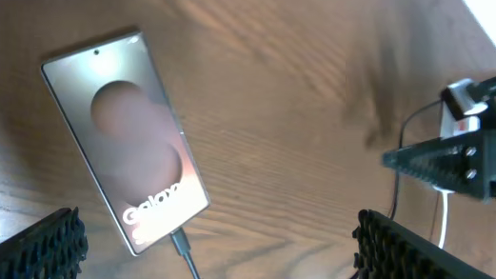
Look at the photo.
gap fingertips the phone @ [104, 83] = 172 mm
